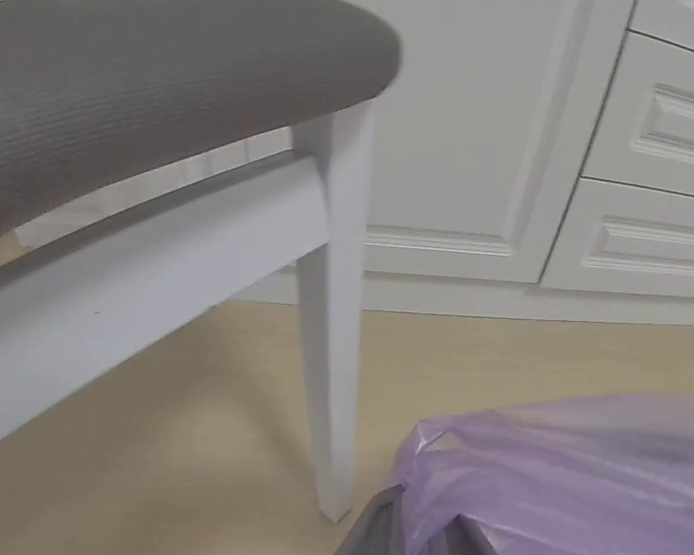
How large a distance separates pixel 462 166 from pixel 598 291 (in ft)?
1.02

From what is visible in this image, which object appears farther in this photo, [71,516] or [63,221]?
[63,221]

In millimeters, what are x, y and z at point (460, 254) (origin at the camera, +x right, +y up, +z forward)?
(150, 31, 555)

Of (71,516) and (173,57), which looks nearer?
(173,57)

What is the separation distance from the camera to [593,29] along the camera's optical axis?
0.35 m

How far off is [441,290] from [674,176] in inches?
14.18

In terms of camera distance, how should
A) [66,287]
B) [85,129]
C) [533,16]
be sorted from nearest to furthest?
[85,129], [66,287], [533,16]

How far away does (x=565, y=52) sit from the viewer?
1.230ft

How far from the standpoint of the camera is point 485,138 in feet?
1.48

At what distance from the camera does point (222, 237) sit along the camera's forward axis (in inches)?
5.65

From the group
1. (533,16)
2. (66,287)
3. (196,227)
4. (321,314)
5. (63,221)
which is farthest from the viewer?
(63,221)

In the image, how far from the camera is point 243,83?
9.6cm

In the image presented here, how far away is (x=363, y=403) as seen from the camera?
52.3cm

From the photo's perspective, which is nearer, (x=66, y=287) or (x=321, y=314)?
(x=66, y=287)

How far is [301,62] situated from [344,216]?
3.36 inches

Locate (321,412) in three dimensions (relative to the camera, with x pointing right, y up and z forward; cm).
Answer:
(-1.9, -9.0, 28.0)

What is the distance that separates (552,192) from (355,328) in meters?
0.37

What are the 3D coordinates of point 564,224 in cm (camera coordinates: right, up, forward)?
(28.2, 7.1, 51.0)

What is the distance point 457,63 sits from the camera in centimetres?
40.0

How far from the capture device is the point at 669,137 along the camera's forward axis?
0.41m

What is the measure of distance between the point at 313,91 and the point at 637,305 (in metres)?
0.69

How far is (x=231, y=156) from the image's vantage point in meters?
0.49

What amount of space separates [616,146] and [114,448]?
2.271 ft
